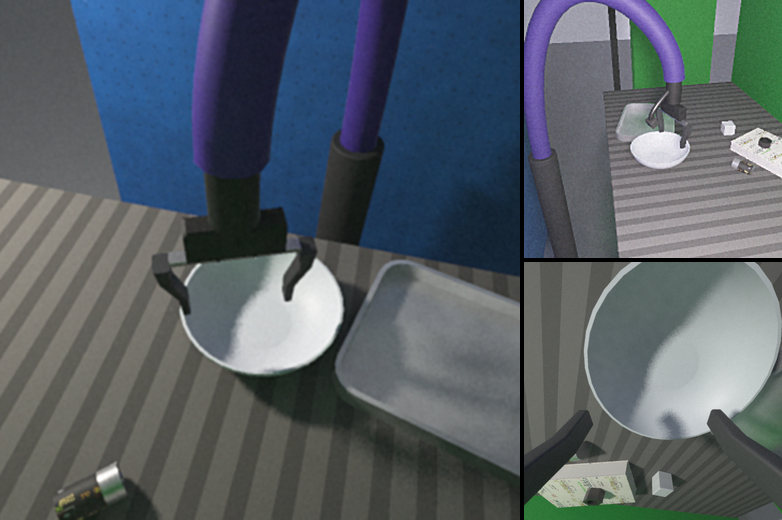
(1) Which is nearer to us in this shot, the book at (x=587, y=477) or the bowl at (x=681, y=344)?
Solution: bowl
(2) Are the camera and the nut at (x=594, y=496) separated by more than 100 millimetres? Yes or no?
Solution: yes
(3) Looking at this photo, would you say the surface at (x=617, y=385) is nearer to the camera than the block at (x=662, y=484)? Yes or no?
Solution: yes
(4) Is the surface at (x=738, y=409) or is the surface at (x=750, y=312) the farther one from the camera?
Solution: surface at (x=738, y=409)
